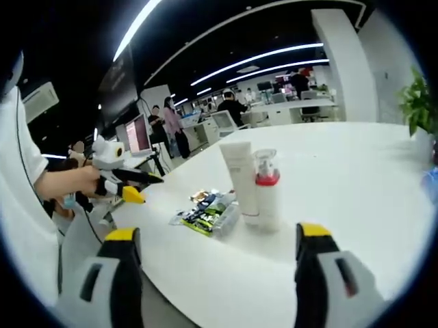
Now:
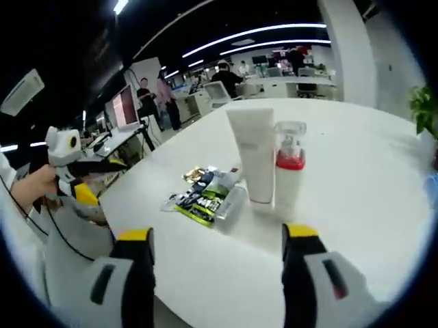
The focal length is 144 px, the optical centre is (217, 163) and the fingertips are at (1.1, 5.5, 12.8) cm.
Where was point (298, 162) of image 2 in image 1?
[272, 180]
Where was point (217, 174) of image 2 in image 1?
[218, 195]
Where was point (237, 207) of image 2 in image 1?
[232, 219]
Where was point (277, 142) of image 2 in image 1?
[255, 166]
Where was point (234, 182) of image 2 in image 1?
[231, 200]
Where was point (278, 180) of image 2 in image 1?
[258, 195]
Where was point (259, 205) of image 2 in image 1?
[249, 217]
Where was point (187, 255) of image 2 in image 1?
[190, 258]
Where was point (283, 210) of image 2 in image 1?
[267, 220]
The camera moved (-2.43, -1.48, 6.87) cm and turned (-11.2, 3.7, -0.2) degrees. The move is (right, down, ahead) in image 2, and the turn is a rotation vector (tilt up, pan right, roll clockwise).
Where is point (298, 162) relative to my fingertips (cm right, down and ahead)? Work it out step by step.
Same point in image 1: (272, 180)
Lens distortion: too large to triangulate
Estimated depth ≈ 15.0 cm
Right of the camera ≈ 9.4 cm
Down from the camera ≈ 0.0 cm
From the fingertips = (right, down, depth) - fingertips = (9.4, 0.0, 15.0) - (1.1, 5.5, 12.8) = (8.3, -5.5, 2.2) cm
Would the fingertips close on that exact spot? no
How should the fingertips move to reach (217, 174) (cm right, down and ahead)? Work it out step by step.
Same point in image 1: (218, 195)
Lens distortion: small
With the camera's turn undone = (218, 195) rotated by (11.2, -3.7, 0.2) degrees = (209, 166)
Parallax in x = 209 - 217 = -8 px, too small to triangulate
Estimated depth ≈ 37.9 cm
Right of the camera = (x - centre x) · depth / focal length = (217 - 217) · 37.9 / 144 = 0.0 cm
Down from the camera = (y - centre y) · depth / focal length = (174 - 163) · 37.9 / 144 = 2.9 cm
From the fingertips = (right, down, depth) - fingertips = (0.0, 2.9, 37.9) - (1.1, 5.5, 12.8) = (-1.1, -2.6, 25.1) cm
Would the fingertips close on that exact spot? no
